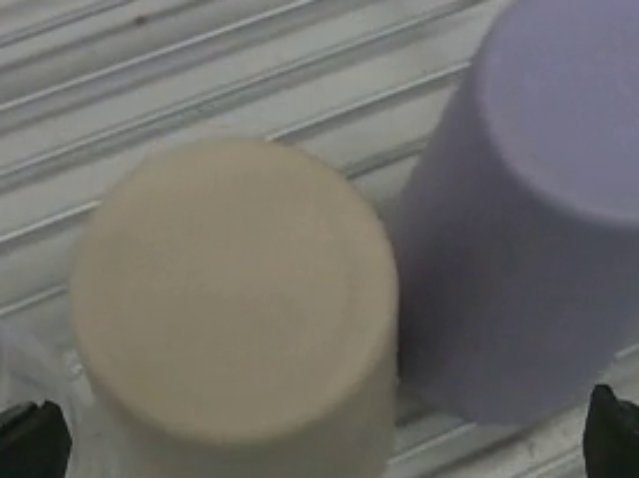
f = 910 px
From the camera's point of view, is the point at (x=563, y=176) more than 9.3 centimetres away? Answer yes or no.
yes

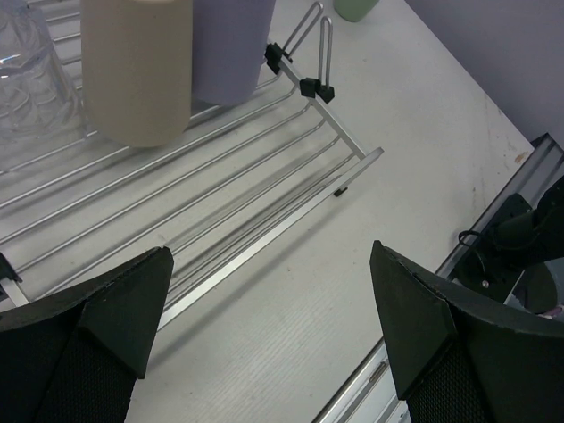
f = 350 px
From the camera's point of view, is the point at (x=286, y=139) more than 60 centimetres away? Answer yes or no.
no

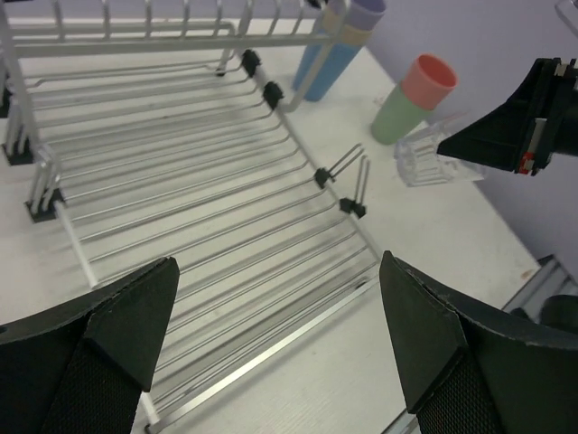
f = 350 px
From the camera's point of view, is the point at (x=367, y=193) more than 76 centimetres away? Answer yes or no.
no

